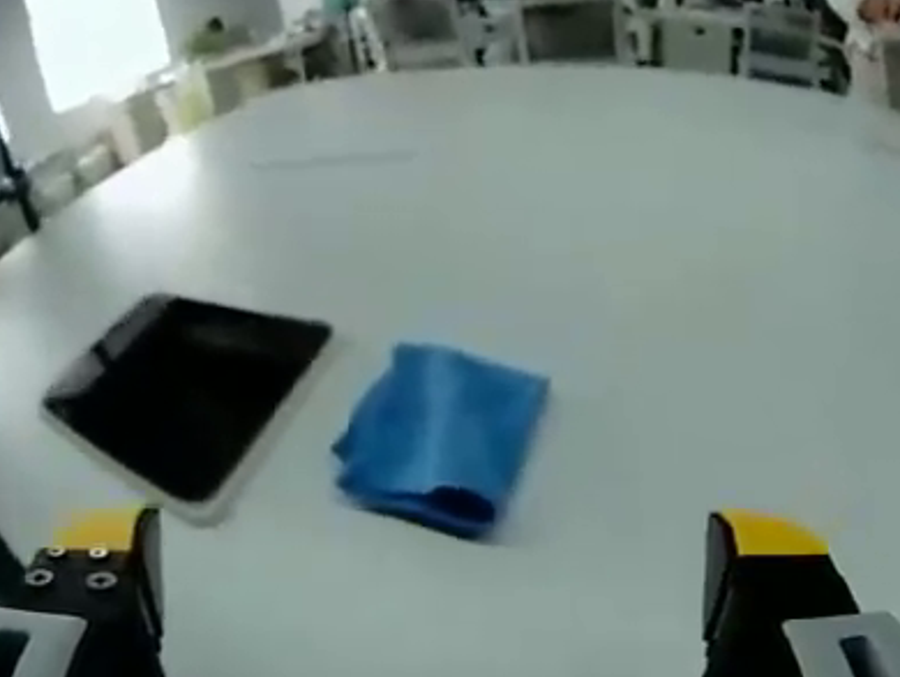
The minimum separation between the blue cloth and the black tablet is 6 centimeters.
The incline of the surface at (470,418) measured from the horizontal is 15 degrees.
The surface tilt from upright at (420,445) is 62 degrees.
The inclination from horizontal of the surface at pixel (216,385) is 1 degree.
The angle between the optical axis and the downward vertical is 49 degrees.
